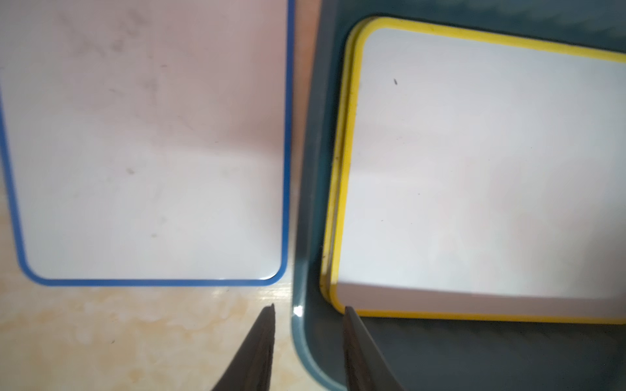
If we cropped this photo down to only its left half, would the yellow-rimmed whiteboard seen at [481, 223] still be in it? no
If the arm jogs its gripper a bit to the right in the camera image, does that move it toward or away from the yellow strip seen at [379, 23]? toward
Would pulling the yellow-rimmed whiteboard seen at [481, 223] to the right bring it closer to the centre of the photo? no
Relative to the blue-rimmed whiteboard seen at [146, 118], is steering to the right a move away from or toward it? away from
